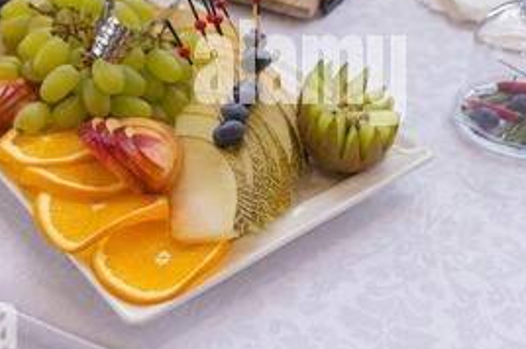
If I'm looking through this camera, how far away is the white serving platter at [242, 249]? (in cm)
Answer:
That's 74 centimetres.
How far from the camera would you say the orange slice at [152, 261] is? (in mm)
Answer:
Roughly 724 millimetres.
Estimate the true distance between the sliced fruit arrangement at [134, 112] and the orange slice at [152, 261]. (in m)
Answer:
It's about 0.12 metres.
